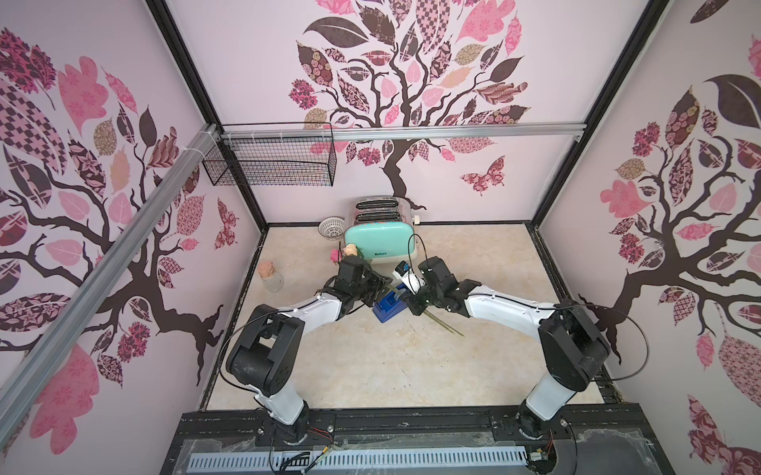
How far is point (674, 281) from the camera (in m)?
0.67
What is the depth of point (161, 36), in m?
0.71
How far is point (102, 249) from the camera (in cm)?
56.6
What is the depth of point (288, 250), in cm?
114.5
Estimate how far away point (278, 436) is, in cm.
68.7
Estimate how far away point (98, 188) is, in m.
0.56
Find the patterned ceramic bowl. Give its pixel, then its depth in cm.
(332, 227), 118.9 cm
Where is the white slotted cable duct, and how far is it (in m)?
(502, 455), 0.720 m
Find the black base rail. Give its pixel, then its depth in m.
(609, 440), 0.737 m
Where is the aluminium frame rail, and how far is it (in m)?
(102, 296), 0.530 m
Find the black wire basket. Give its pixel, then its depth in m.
(228, 162), 0.980 m
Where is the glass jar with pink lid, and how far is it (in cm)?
(272, 282), 98.4 cm
